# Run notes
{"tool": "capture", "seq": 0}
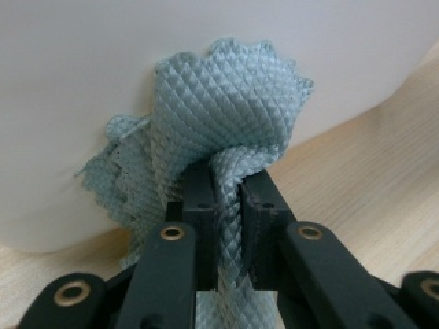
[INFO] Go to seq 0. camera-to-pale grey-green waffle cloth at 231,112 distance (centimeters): 8.8
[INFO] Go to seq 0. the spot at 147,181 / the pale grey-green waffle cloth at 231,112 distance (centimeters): 3.6
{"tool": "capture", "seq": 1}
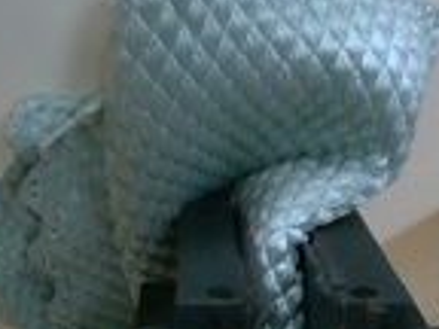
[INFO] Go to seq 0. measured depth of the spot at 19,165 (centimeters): 7.8
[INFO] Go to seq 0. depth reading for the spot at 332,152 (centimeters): 17.7
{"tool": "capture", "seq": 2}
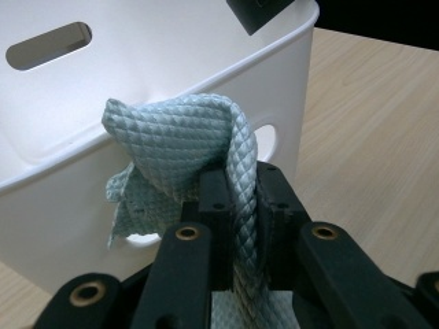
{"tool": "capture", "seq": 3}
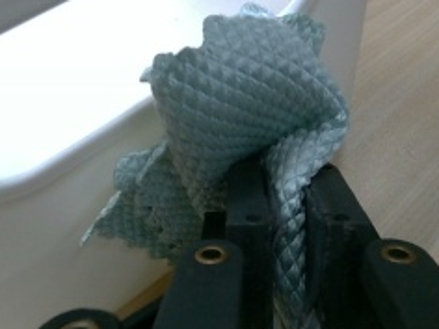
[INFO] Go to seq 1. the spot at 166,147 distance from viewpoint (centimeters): 9.2
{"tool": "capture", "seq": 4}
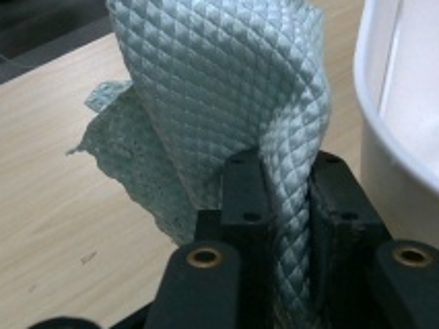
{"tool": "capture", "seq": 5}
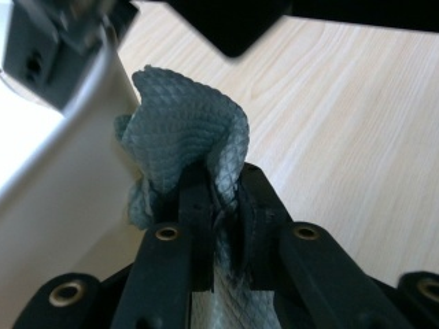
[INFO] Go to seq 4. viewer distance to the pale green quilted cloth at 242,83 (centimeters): 9.7
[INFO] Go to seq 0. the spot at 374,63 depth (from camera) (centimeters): 16.0
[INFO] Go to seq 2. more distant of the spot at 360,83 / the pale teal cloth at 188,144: spot at 360,83
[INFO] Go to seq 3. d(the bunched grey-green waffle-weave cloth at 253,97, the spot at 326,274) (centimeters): 4.2
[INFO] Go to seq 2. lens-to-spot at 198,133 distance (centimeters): 9.5
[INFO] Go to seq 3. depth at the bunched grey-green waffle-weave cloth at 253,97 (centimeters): 9.3
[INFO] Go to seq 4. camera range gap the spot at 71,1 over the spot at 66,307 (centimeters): 163.9
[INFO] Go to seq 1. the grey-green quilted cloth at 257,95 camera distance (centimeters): 9.0
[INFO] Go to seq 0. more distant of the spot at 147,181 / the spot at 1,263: spot at 1,263
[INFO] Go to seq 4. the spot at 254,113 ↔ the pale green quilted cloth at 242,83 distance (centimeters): 0.9
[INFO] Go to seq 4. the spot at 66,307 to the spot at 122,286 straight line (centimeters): 3.0
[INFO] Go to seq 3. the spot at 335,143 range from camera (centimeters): 10.1
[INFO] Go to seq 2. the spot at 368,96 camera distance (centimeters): 32.5
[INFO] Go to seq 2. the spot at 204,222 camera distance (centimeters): 7.7
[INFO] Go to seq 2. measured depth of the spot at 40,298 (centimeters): 21.1
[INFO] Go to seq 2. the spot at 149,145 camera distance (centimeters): 8.9
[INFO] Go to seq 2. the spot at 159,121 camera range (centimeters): 8.8
